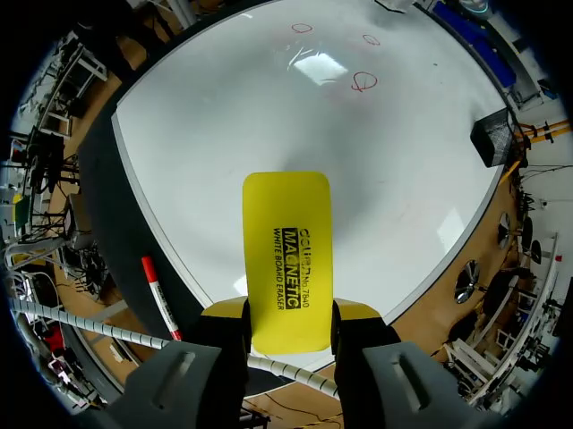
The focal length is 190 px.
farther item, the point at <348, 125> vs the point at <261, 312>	the point at <348, 125>
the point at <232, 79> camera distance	7.7 inches
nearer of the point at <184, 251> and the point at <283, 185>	the point at <283, 185>
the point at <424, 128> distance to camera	7.6 inches
